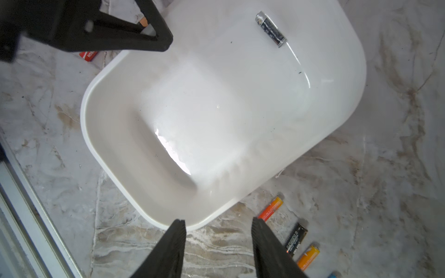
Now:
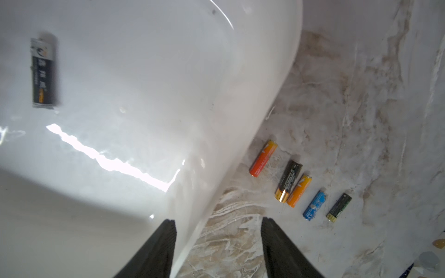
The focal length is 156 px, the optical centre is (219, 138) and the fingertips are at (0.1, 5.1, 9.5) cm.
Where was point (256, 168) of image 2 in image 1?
[262, 216]
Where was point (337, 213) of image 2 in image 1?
out of view
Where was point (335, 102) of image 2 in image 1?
[346, 180]
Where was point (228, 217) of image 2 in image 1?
[230, 258]
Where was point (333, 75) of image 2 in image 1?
[342, 157]
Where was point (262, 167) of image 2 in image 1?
[267, 218]
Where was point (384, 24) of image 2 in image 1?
[393, 125]
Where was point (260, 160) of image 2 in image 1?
[266, 210]
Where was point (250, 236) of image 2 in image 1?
out of view
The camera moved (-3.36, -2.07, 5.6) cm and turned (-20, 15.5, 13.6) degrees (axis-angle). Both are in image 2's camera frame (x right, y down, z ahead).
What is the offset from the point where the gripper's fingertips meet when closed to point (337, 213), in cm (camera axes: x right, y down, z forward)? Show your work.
In image 1: out of view, so can't triangulate
Estimated depth ~ 22.4 cm
Right of the camera ~ 17.1 cm
Down from the camera ~ 10.1 cm
From the fingertips = (right, down, depth) - fingertips = (17.1, 10.1, 22.4) - (0.1, 5.1, 9.5) = (17.0, 5.0, 12.9) cm
Between the fingers? no
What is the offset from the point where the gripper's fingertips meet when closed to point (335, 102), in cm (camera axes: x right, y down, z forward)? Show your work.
In image 1: (346, 180)
Lens distortion: small
With the camera's turn undone = (346, 180) rotated by (20, -15.5, -13.6) degrees = (287, 101)
Disparity in x = 287 - 335 = -48 px
Pixels from centre = 287 - 219 = 68 px
Depth = (focal length * move right - pixels from centre * move ahead) / disparity = (156 * (-3.36) - 68 * 5.6) / (-48) = (-524.16 - 380.8) / (-48) = -904.96 / (-48) = 18.9 cm
Right of the camera ~ 14.1 cm
Down from the camera ~ -4.1 cm
From the fingertips = (right, down, depth) - fingertips = (14.1, -4.1, 18.9) - (0.1, 5.1, 9.5) = (14.0, -9.2, 9.4) cm
Between the fingers? no
